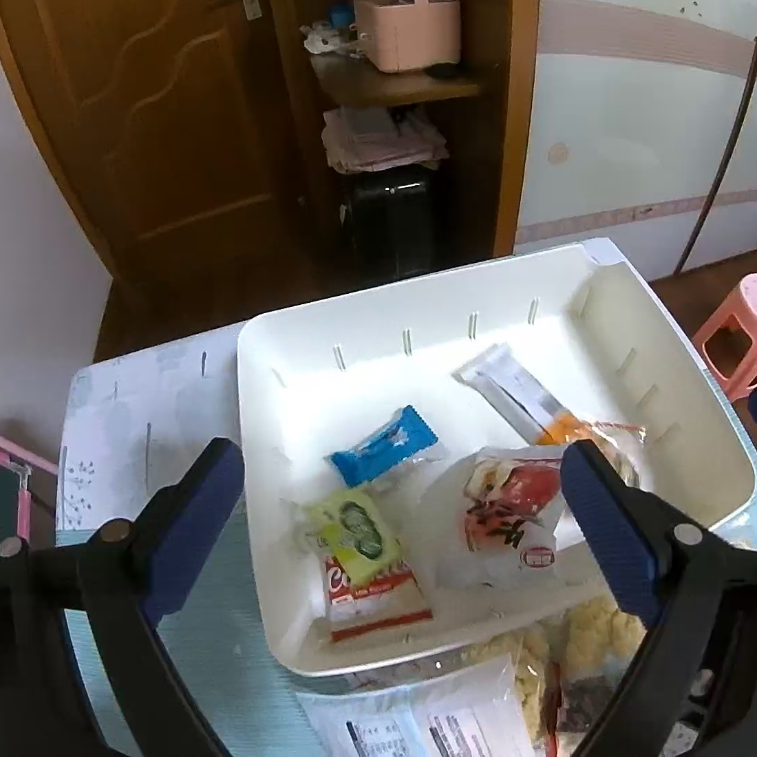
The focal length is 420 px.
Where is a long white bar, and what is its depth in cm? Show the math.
Location: (504, 389)
Endpoints: (495, 410), (532, 375)
Size in pixels = sqrt((532 - 495)**2 + (410 - 375)**2) = 51 px
Actual size ~ 4.2 cm
Distance from the camera = focal length * actual size / size in pixels = 420 * 4.2 / 51 = 34.6 cm
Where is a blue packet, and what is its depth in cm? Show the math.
Location: (383, 444)
Endpoints: (340, 476), (424, 422)
Size in pixels = sqrt((424 - 340)**2 + (476 - 422)**2) = 100 px
Actual size ~ 7.7 cm
Distance from the camera = focal length * actual size / size in pixels = 420 * 7.7 / 100 = 32.3 cm
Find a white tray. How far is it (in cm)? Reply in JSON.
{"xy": [373, 310], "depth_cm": 32.9}
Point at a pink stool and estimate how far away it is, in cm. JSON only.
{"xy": [751, 331], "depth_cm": 82.7}
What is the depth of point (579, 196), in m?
0.904
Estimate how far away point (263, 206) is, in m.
1.409
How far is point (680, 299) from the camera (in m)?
1.246
